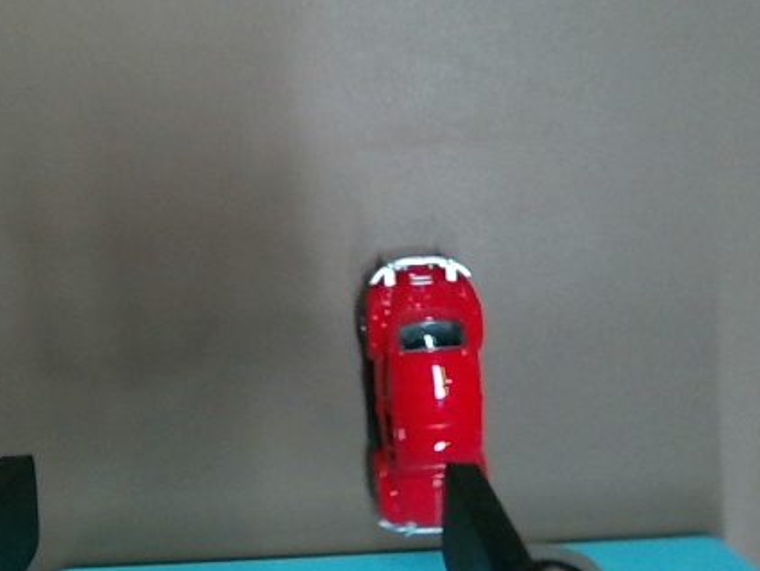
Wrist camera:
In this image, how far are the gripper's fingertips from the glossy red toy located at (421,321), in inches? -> 4 inches
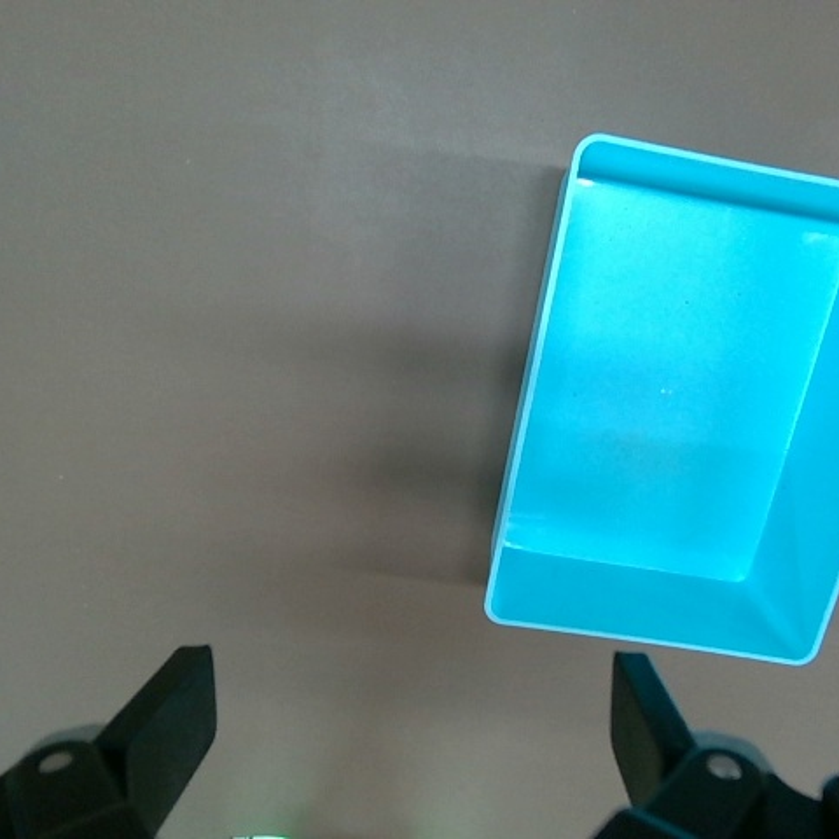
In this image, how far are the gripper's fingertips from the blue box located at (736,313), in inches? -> 17 inches
